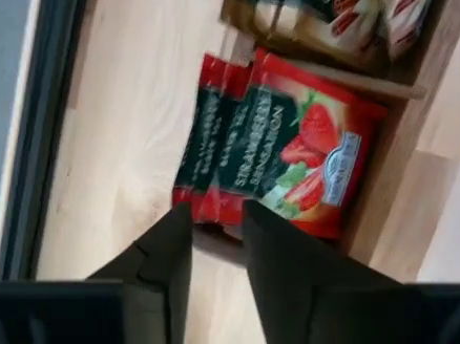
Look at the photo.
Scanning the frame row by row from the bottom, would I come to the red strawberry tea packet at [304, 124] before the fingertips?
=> no
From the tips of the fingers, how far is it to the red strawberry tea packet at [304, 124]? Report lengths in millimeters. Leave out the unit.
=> 50
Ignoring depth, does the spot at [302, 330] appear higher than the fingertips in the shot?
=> no
